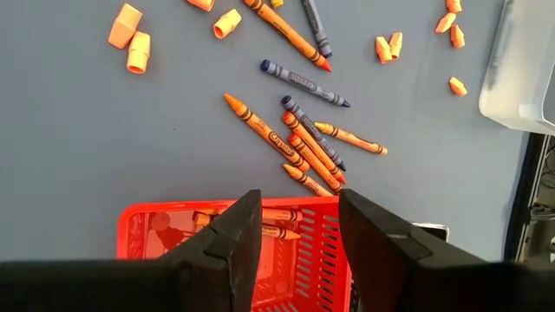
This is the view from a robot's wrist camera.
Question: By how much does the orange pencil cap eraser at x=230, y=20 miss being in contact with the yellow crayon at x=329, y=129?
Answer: 98 millimeters.

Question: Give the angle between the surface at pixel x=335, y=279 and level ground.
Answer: 84 deg.

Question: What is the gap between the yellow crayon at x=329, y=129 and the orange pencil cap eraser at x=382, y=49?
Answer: 73 millimeters.

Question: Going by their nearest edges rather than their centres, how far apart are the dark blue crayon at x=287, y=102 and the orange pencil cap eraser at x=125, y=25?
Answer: 108 millimeters.

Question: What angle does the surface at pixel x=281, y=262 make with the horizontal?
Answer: 4 deg.

